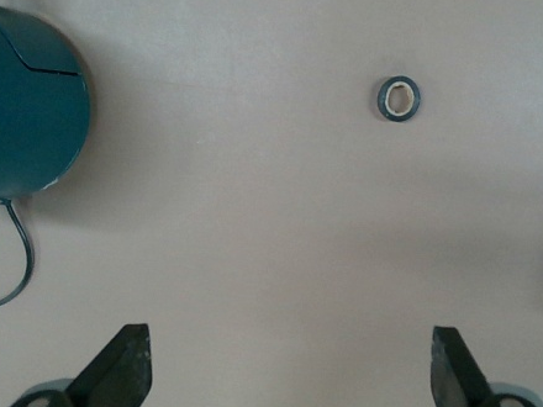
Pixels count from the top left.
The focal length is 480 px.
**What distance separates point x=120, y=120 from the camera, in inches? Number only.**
24.2

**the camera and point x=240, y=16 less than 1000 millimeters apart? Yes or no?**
Yes

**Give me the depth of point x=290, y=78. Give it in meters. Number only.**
0.584

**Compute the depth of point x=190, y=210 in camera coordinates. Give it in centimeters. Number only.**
62.9

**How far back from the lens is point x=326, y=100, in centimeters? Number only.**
58.5

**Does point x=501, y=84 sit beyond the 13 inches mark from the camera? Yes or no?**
Yes

